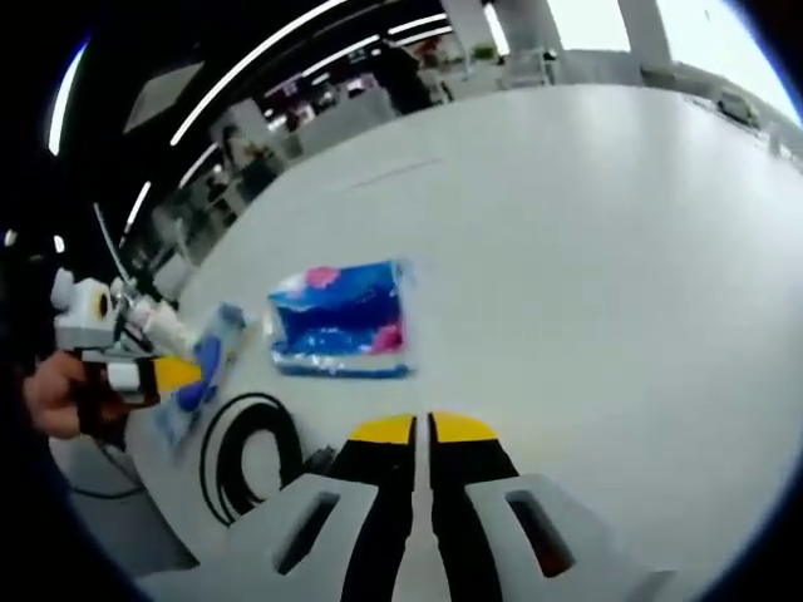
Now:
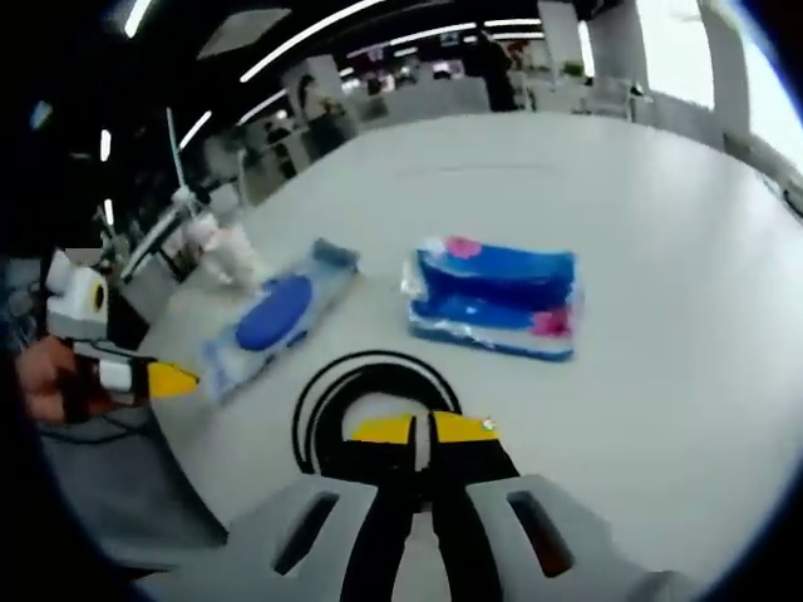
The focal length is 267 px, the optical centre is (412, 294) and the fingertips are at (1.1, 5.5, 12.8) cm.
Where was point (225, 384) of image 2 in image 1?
[173, 443]
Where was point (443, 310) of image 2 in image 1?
[297, 346]
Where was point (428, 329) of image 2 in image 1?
[288, 366]
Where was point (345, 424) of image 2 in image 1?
[244, 466]
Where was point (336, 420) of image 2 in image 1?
[236, 464]
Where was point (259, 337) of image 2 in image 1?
[190, 399]
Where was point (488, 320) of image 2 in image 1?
[332, 347]
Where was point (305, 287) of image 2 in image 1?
[216, 347]
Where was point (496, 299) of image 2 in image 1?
[343, 323]
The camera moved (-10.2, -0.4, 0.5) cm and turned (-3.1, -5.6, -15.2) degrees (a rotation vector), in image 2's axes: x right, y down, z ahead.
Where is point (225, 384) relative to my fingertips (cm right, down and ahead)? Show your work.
Match in image 1: (173, 443)
Lens distortion: too large to triangulate
Estimated depth ≈ 19.7 cm
Right of the camera ≈ -17.7 cm
Down from the camera ≈ 8.5 cm
From the fingertips = (right, down, depth) - fingertips = (-17.7, 8.5, 19.7) - (1.1, 5.5, 12.8) = (-18.8, 3.0, 6.9) cm
Between the fingers? no
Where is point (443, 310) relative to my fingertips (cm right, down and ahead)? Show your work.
Match in image 1: (297, 346)
Lens distortion: too large to triangulate
Estimated depth ≈ 20.2 cm
Right of the camera = (x - centre x) · depth / focal length = (443 - 412) · 20.2 / 267 = 2.3 cm
Down from the camera = (y - centre y) · depth / focal length = (310 - 294) · 20.2 / 267 = 1.2 cm
From the fingertips = (right, down, depth) - fingertips = (2.3, 1.2, 20.2) - (1.1, 5.5, 12.8) = (1.2, -4.3, 7.4) cm
Between the fingers? no
